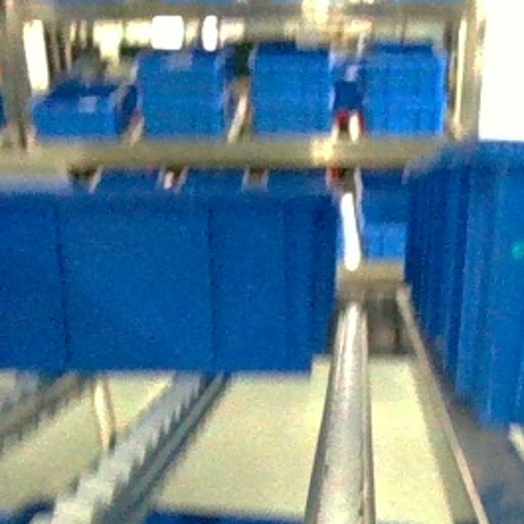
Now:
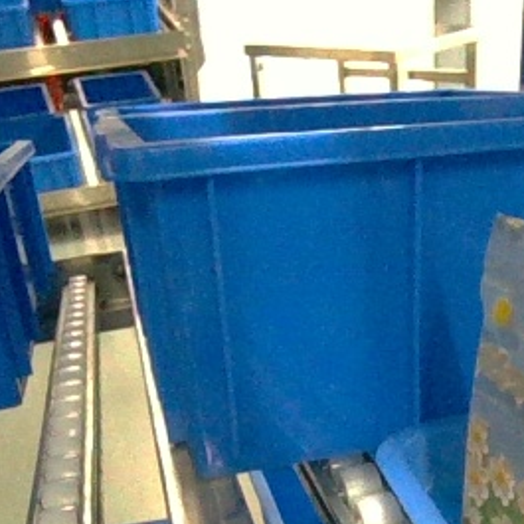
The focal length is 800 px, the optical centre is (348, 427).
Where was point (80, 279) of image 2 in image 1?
[356, 307]
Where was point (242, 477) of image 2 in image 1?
[511, 437]
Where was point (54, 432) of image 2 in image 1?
[334, 401]
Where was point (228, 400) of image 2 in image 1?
[517, 363]
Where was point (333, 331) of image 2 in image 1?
out of view
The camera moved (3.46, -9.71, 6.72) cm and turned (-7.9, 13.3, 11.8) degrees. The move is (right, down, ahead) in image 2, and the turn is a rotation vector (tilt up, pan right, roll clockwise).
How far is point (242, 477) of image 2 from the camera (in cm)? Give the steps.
Match in image 1: (511, 437)
Lens distortion: small
Without the rotation = (511, 437) rotated by (7.9, -13.3, -11.8) degrees = (312, 313)
Parallax in y = 313 − 477 = -164 px
Pixels from centre = 313 − 427 = -114 px
Depth = (focal length × move down − pixels from centre × move ahead) ÷ parallax = (800 × (-9.71) − (-114) × 6.72) ÷ (-164) = (-7768 − (-766.08)) ÷ (-164) = -7001.92 ÷ (-164) = 42.7 cm
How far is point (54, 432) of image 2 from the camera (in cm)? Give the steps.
Match in image 1: (334, 401)
Lens distortion: small
Without the rotation = (334, 401) rotated by (7.9, -13.3, -11.8) degrees = (126, 310)
Parallax in y = 310 − 432 = -122 px
Pixels from centre = 310 − 427 = -117 px
Depth = (focal length × move down − pixels from centre × move ahead) ÷ parallax = (800 × (-9.71) − (-117) × 6.72) ÷ (-122) = (-7768 − (-786.24)) ÷ (-122) = -6981.76 ÷ (-122) = 57.2 cm
